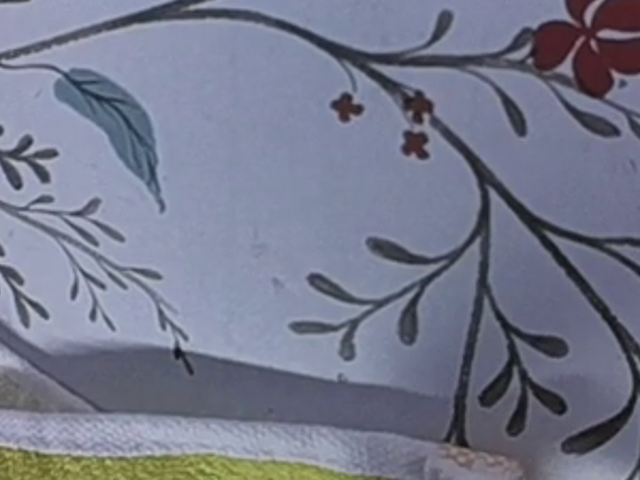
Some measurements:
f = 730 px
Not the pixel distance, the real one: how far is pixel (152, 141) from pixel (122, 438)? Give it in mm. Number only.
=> 48
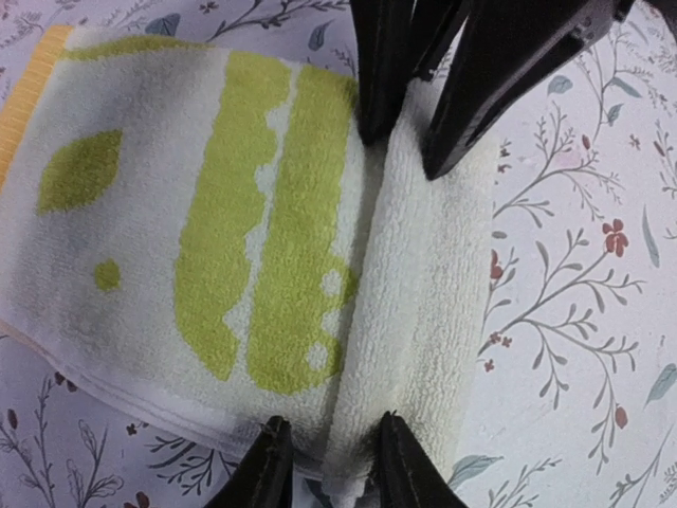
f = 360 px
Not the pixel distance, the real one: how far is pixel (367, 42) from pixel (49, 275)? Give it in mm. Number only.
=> 127
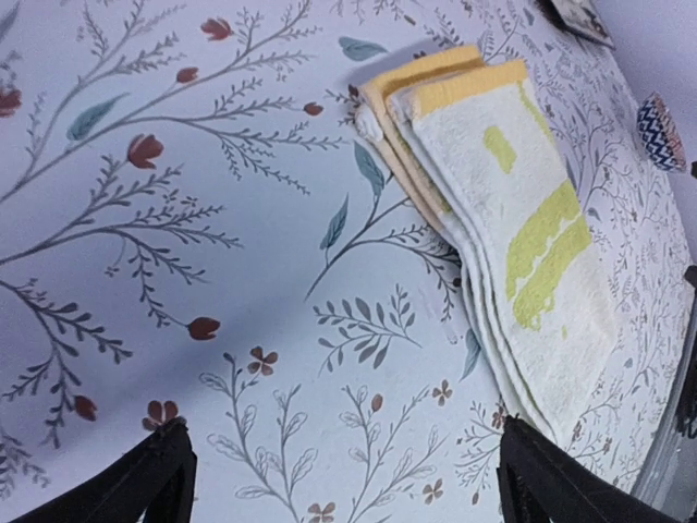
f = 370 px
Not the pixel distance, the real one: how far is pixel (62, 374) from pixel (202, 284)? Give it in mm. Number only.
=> 66
